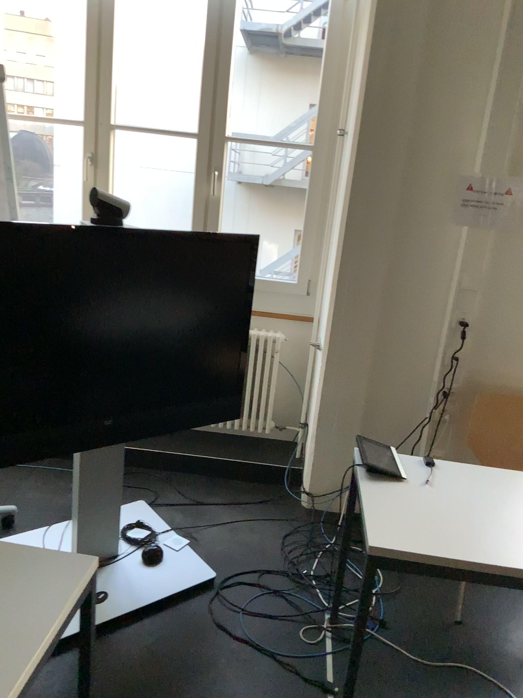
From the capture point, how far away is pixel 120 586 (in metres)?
2.25

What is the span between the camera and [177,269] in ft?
7.37

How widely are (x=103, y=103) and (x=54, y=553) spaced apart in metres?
2.52

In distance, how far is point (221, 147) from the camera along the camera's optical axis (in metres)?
3.12

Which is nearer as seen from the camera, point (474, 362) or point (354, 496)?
point (354, 496)

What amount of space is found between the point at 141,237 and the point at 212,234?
356 millimetres

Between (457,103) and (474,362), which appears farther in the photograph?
(474,362)

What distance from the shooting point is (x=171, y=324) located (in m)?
2.29

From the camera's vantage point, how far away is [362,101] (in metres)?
2.57

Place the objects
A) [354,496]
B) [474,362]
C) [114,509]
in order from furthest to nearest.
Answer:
[474,362] > [114,509] > [354,496]

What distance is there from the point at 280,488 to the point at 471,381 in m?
1.16

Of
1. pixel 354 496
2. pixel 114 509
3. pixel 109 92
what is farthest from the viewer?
pixel 109 92

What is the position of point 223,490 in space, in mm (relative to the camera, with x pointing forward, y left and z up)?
(3104, 199, -802)

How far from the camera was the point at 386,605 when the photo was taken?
235 cm

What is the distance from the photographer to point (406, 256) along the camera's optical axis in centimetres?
269

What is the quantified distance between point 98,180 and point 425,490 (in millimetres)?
2408

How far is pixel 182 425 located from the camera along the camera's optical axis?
244cm

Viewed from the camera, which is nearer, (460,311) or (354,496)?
(354,496)

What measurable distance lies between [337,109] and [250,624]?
94.0 inches

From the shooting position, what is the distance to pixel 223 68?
3012 millimetres

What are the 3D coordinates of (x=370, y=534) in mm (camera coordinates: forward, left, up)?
(1575, -300, -525)

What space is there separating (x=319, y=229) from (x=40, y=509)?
6.54 ft

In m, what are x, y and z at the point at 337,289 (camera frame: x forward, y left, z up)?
(2.72, -0.36, 0.25)
